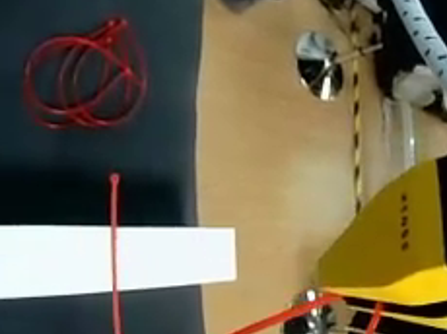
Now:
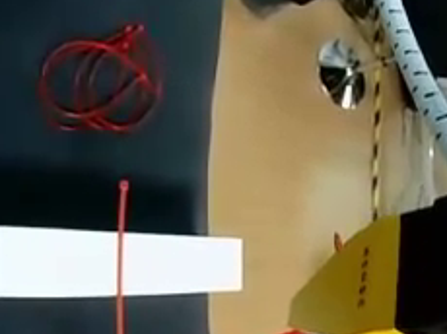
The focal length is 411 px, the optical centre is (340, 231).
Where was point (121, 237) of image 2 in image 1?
[114, 231]
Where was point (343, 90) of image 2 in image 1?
[321, 82]
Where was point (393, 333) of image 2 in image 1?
[441, 270]
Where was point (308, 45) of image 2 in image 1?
[284, 38]
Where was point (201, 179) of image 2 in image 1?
[188, 172]
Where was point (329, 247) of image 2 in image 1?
[315, 239]
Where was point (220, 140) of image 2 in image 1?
[202, 136]
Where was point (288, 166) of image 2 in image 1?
[270, 159]
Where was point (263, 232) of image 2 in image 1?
[251, 223]
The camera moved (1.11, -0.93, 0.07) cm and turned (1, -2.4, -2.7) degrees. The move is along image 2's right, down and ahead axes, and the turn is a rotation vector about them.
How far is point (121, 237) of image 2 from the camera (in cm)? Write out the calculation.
Match in image 1: (114, 231)
Lens distortion: too large to triangulate
Estimated depth ≈ 35.5 cm
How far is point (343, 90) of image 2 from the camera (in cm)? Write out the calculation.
Match in image 1: (321, 82)
Lens distortion: too large to triangulate
Estimated depth ≈ 202.8 cm
